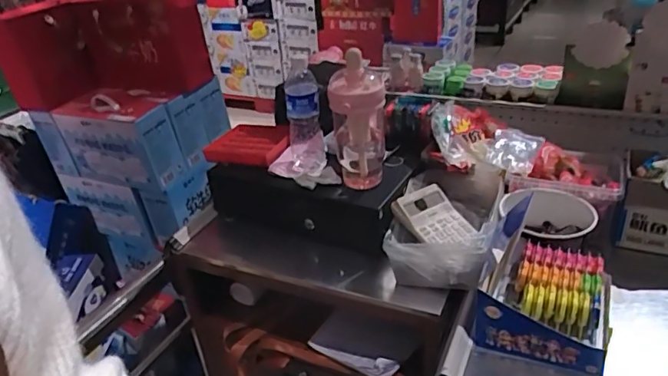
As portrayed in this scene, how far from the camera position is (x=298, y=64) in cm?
100.5

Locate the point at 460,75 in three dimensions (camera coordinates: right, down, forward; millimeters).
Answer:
(328, -292, 1351)

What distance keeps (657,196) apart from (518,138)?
0.28 meters

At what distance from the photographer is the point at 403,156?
1101mm

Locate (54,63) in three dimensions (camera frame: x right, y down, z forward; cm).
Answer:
(-83.7, -37.3, 155.4)

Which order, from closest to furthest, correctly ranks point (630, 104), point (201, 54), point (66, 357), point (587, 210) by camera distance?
point (66, 357) → point (587, 210) → point (630, 104) → point (201, 54)

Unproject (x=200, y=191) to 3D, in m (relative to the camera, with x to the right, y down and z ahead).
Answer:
(-0.398, 0.010, 1.552)

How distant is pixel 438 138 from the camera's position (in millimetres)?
1041

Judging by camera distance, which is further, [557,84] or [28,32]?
[28,32]

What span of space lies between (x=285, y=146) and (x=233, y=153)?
0.12 meters

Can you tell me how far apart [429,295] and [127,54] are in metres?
1.08

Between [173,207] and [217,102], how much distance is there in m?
0.35

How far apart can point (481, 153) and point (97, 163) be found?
1.09 metres

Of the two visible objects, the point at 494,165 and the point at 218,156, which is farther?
the point at 218,156

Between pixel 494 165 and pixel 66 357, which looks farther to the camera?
pixel 494 165

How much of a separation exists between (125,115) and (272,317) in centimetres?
64.5

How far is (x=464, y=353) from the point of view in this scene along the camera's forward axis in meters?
0.76

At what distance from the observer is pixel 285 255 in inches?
42.80

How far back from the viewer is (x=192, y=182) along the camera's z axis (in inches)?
59.87

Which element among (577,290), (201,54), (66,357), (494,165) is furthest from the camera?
(201,54)

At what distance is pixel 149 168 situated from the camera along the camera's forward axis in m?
1.40

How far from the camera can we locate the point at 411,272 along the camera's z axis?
881 mm

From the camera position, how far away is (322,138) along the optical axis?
1.11m
